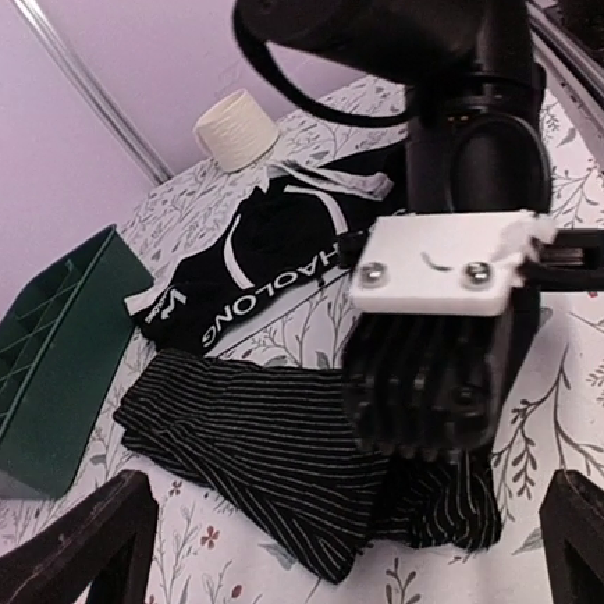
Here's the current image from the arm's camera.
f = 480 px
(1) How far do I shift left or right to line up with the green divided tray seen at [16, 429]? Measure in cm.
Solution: Close to 26.5 centimeters left.
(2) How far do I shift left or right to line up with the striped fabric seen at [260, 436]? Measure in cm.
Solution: Close to 5.1 centimeters left.
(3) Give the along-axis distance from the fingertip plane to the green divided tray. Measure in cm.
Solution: Still 15.0 centimeters.
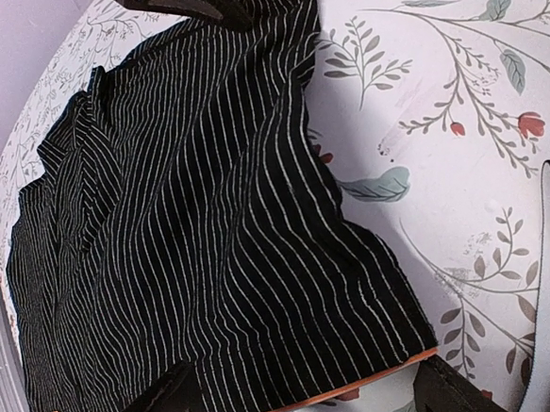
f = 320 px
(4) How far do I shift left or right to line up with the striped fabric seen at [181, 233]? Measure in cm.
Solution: Close to 5.8 centimeters left.
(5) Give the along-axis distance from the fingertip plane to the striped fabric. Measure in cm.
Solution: Still 6.3 centimeters.
